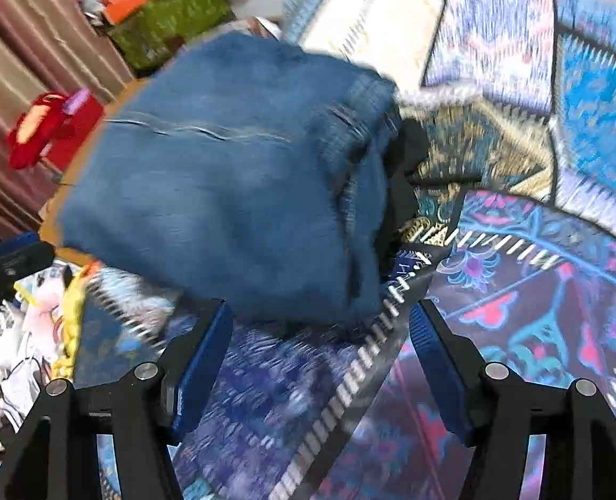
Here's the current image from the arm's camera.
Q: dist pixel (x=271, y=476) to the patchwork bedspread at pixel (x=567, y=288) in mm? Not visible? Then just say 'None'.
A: They're about 214 millimeters apart.
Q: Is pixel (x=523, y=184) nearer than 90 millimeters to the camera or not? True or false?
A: false
